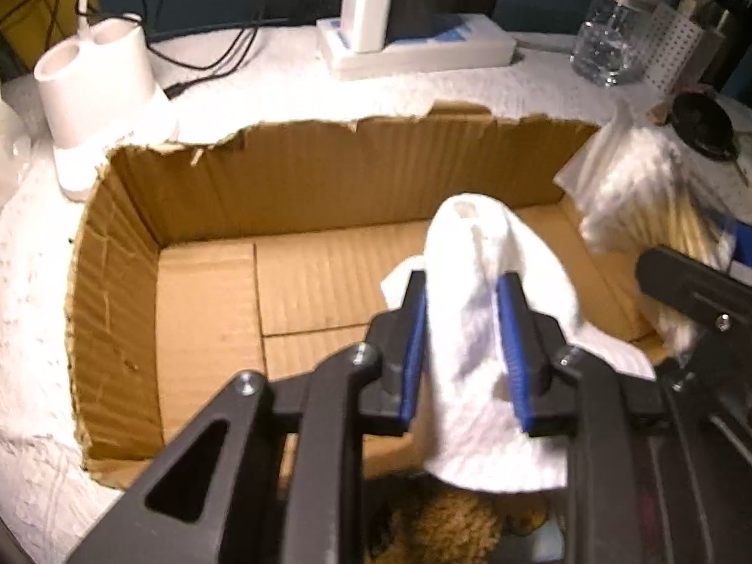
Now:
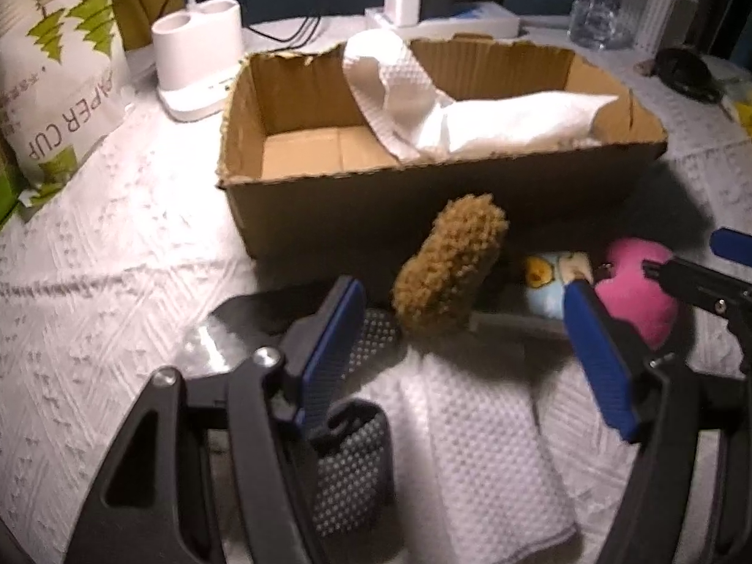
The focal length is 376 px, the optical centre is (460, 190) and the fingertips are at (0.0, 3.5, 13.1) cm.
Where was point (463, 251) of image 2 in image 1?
out of view
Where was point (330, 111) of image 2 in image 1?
[242, 217]
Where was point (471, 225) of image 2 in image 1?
[450, 557]
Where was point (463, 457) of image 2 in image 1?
out of view
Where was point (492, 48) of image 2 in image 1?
[487, 128]
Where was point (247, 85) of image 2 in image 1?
[112, 203]
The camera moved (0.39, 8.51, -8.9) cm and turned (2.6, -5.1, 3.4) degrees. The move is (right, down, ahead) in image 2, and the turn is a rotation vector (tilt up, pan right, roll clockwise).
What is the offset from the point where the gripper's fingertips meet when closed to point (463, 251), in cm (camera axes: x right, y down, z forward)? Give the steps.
Same point in image 1: out of view, so can't triangulate
Depth ≈ 14.2 cm
Right of the camera = (x - centre x) * depth / focal length = (463 - 460) * 14.2 / 376 = 0.1 cm
Down from the camera = (y - centre y) * depth / focal length = (251 - 190) * 14.2 / 376 = 2.3 cm
From the fingertips = (right, down, depth) - fingertips = (0.1, 2.3, 14.2) - (0.0, 3.5, 13.1) = (0.1, -1.2, 1.1) cm
Between the fingers? maybe
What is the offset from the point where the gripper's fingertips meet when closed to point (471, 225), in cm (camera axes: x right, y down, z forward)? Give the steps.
Same point in image 1: (450, 557)
Lens distortion: too large to triangulate
Depth ≈ 14.6 cm
Right of the camera = (x - centre x) * depth / focal length = (471 - 460) * 14.6 / 376 = 0.4 cm
Down from the camera = (y - centre y) * depth / focal length = (225 - 190) * 14.6 / 376 = 1.4 cm
From the fingertips = (right, down, depth) - fingertips = (0.4, 1.4, 14.6) - (0.0, 3.5, 13.1) = (0.4, -2.1, 1.5) cm
Between the fingers? no
